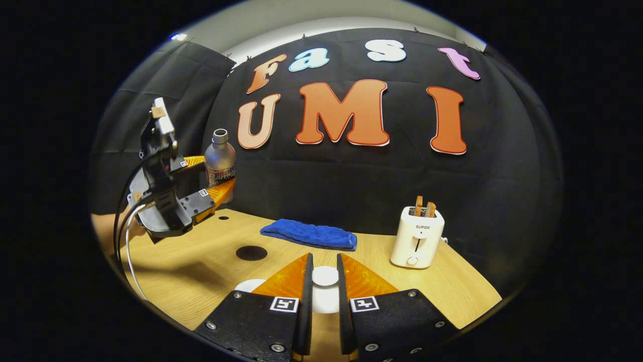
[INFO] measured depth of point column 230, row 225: 60.2cm
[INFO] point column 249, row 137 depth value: 72.0cm
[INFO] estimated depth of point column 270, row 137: 67.6cm
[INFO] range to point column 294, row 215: 68.1cm
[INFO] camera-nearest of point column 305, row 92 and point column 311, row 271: Point column 311, row 271
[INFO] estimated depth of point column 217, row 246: 40.2cm
